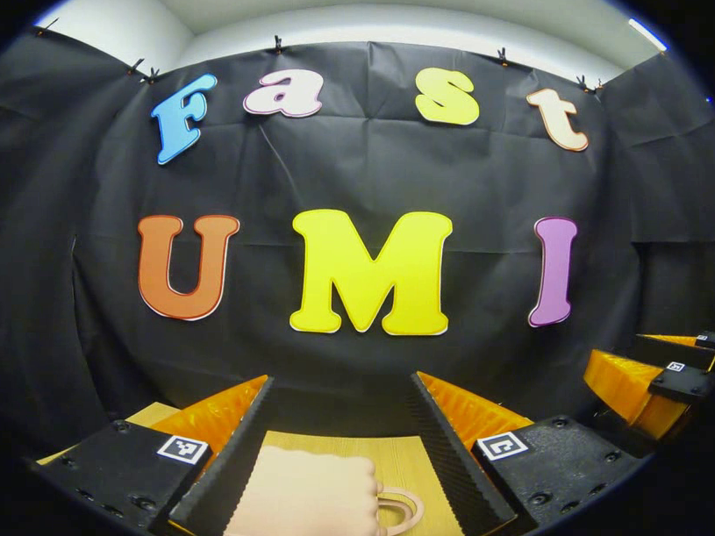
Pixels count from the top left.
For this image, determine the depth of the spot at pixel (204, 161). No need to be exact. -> About 56 cm
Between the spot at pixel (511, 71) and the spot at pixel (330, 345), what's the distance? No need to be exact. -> About 107 cm
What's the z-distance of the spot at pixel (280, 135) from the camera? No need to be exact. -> About 56 cm
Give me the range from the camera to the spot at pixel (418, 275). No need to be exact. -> About 54 cm
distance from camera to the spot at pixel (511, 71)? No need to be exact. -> About 58 cm
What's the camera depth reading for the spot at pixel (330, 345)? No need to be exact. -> About 54 cm
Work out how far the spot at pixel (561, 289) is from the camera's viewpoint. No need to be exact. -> About 53 cm
